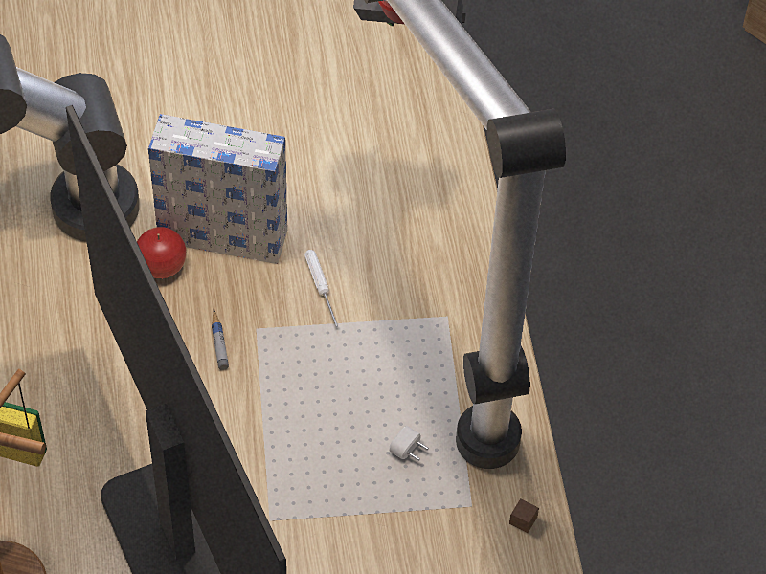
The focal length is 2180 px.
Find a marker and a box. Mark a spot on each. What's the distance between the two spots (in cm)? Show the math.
Marker: pixel (219, 342), depth ≈ 281.2 cm
Box: pixel (220, 187), depth ≈ 277.9 cm
Offset across the image ≈ 19.9 cm
Depth offset = 281.2 − 277.9 = 3.3 cm
Total distance = √(offset across the image² + depth offset²) = √(19.9² + 3.3²) = 20.2 cm
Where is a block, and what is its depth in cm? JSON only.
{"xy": [524, 516], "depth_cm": 266.9}
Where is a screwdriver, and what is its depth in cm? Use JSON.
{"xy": [319, 277], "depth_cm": 287.0}
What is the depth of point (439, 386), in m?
2.799
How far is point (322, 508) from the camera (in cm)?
269.7
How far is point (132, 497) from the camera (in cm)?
268.9
